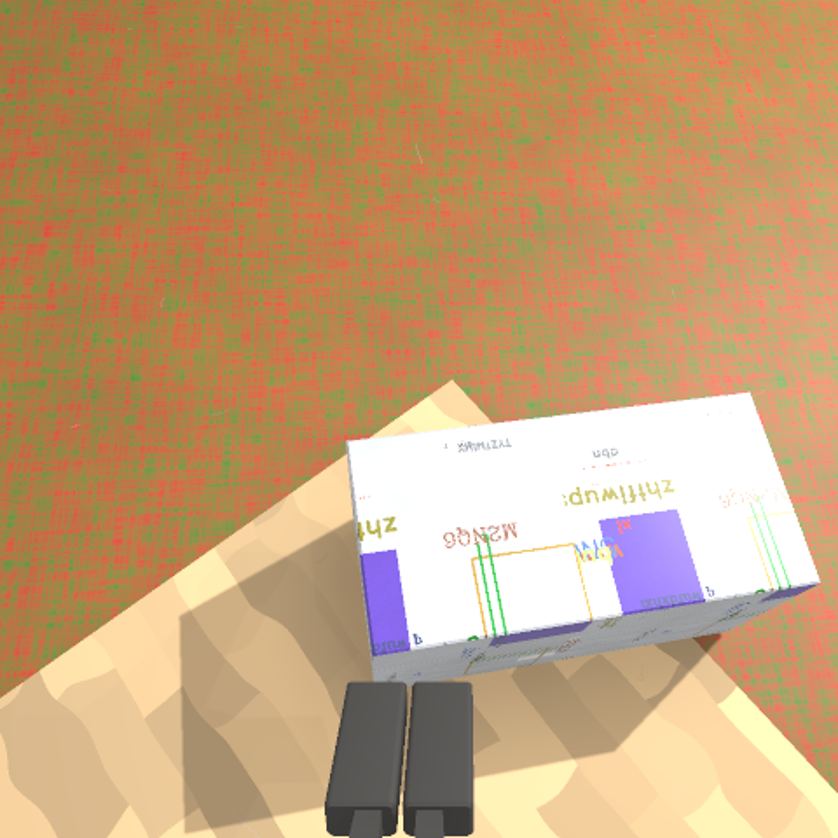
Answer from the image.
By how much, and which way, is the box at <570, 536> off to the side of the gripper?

44mm right.

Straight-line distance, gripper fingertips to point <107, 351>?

282mm.

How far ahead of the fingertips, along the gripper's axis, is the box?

111mm.

